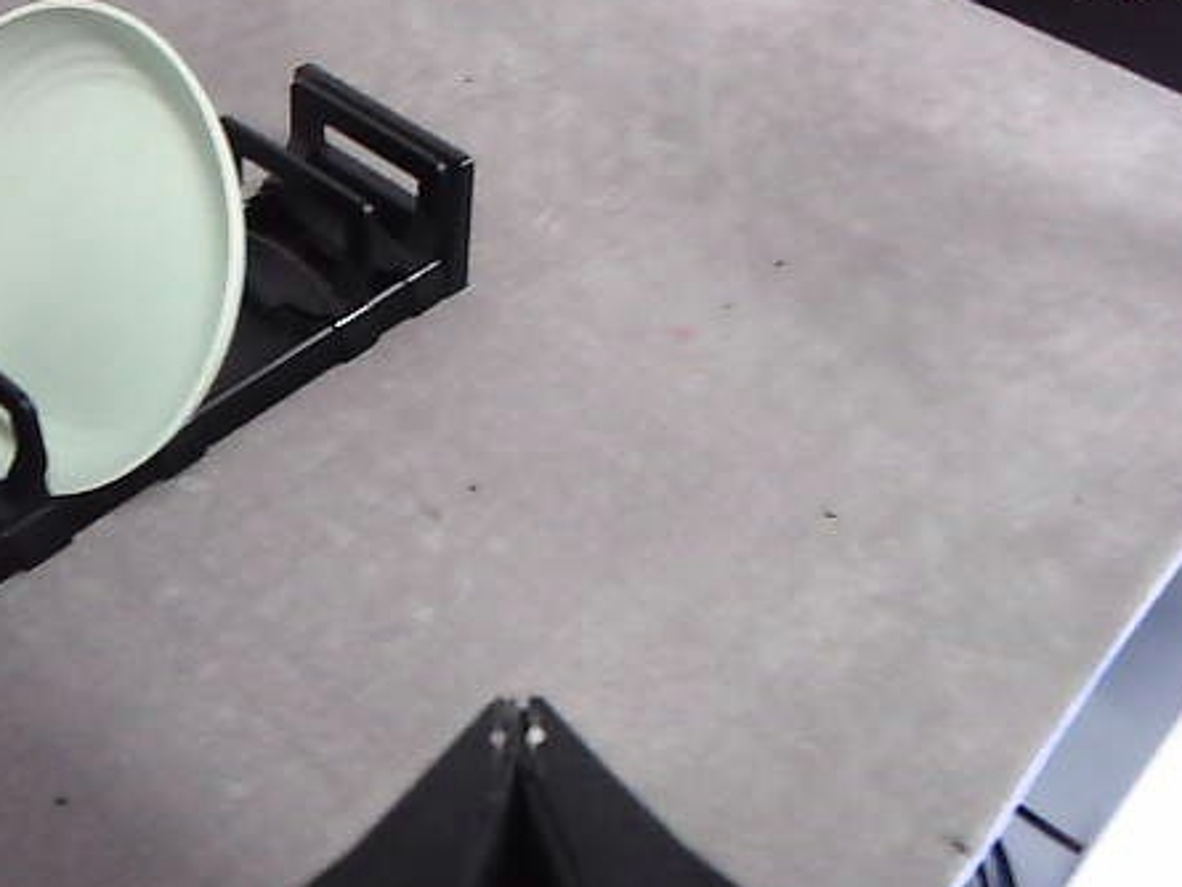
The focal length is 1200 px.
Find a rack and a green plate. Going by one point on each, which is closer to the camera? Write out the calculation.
Rack: pixel (357, 253), depth: about 58.2 cm
Green plate: pixel (62, 168), depth: about 50.9 cm
Comparison: 50.9 < 58.2
Closer: green plate
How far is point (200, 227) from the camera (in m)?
0.483
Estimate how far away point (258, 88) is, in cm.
74.8
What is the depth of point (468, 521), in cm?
53.5
